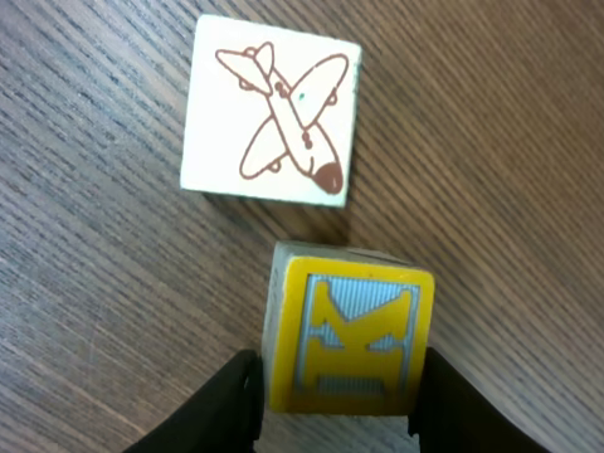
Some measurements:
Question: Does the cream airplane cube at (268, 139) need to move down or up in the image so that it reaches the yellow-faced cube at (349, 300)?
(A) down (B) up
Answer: A

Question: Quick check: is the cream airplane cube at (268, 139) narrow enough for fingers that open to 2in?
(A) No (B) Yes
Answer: B

